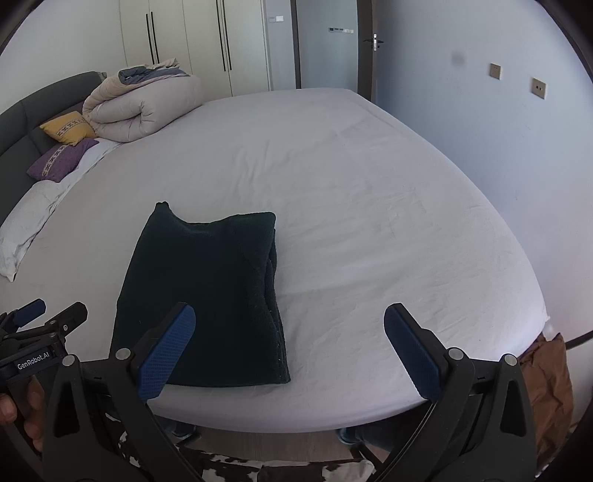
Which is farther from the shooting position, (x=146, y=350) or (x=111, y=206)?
(x=111, y=206)

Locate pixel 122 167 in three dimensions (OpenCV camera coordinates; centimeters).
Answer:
(-57.2, -26.1, 58.8)

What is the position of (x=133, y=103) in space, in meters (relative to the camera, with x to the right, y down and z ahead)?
(-0.759, -0.676, 0.747)

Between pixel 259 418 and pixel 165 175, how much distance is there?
0.523 m

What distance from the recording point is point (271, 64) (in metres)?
1.916

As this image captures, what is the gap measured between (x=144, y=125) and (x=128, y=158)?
0.363 m

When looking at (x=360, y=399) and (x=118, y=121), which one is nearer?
(x=360, y=399)

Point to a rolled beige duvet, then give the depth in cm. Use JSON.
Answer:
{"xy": [141, 108], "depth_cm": 77.8}

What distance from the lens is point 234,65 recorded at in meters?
1.810

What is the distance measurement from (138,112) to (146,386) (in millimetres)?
1222

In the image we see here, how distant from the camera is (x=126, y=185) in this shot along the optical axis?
1.550ft

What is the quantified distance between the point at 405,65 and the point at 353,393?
2140 mm

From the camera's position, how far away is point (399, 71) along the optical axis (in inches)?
54.94

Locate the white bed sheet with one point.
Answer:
[370, 207]

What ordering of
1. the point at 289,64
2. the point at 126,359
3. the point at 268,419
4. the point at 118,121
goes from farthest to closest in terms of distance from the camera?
1. the point at 289,64
2. the point at 118,121
3. the point at 268,419
4. the point at 126,359

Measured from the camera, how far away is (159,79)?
909 millimetres

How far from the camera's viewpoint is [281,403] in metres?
0.168

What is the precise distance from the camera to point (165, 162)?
0.538 meters

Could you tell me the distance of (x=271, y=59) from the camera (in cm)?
187.2
